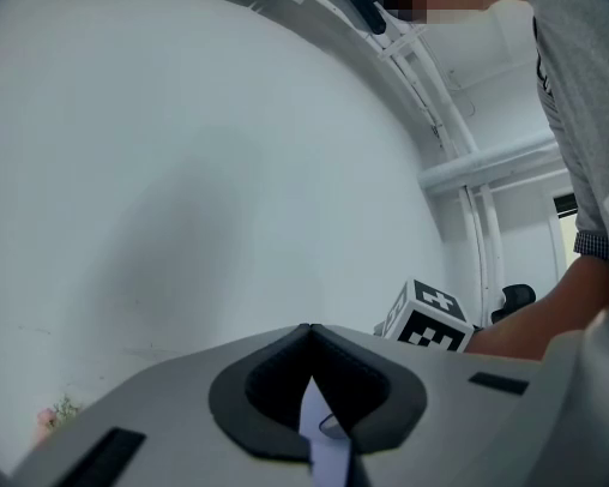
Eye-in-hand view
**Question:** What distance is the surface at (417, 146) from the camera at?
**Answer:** Around 149.8 cm

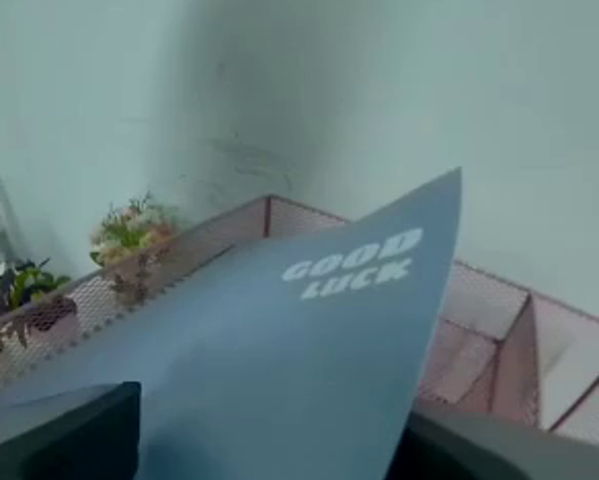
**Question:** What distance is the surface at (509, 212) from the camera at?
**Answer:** Around 26.0 cm

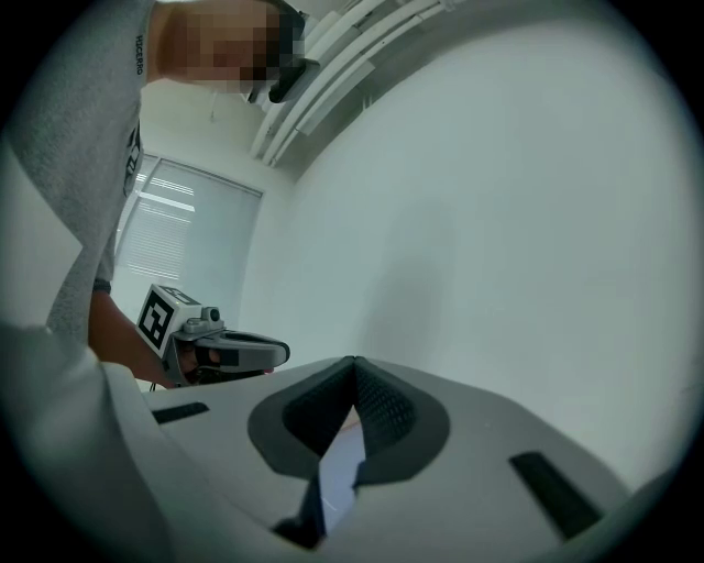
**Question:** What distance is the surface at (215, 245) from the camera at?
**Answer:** Around 104.0 cm

